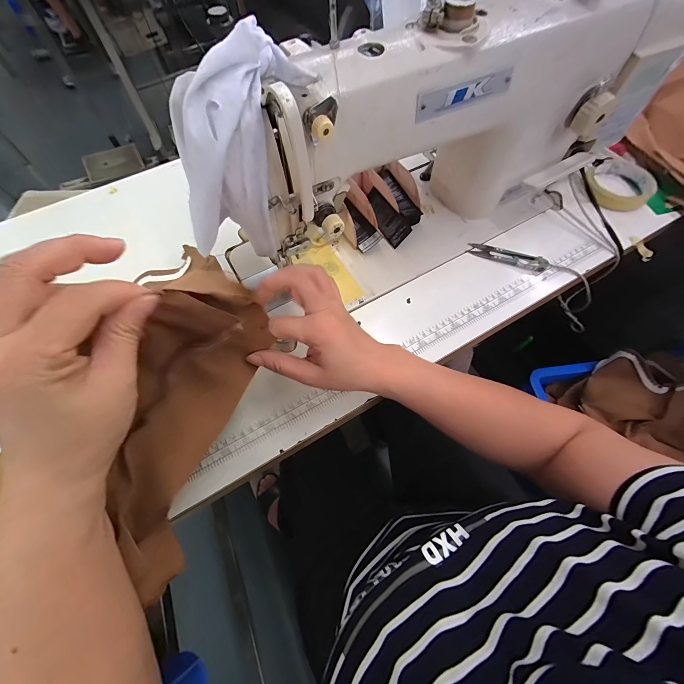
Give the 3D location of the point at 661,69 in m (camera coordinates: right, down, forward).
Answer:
(0.385, -0.329, 0.377)

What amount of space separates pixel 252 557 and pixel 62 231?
0.874 m

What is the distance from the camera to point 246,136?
0.735 feet

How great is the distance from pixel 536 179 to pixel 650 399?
17.70 inches

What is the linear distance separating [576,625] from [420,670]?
86mm

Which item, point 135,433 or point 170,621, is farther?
point 170,621

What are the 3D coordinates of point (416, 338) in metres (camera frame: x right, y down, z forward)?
(0.091, -0.004, 0.380)

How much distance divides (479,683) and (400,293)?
344mm

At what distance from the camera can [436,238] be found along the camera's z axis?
45.1 cm

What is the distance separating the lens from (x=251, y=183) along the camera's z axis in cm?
24.8

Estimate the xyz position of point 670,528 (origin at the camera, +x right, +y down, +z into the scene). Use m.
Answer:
(0.194, 0.110, 0.185)

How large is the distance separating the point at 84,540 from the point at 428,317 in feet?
1.185

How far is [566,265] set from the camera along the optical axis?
1.367 feet

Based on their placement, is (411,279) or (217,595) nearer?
(411,279)

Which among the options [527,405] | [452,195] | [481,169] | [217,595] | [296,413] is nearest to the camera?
[527,405]

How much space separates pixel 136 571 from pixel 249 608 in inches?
27.92

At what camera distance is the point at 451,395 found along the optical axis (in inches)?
10.95

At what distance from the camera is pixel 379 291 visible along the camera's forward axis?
40.9 cm

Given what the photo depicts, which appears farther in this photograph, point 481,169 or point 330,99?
point 481,169

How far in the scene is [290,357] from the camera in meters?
0.267

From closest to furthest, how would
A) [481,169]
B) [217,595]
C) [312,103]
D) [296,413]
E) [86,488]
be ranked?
[86,488]
[312,103]
[296,413]
[481,169]
[217,595]

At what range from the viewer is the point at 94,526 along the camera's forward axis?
17.2 cm

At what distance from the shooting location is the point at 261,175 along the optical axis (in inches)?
9.74
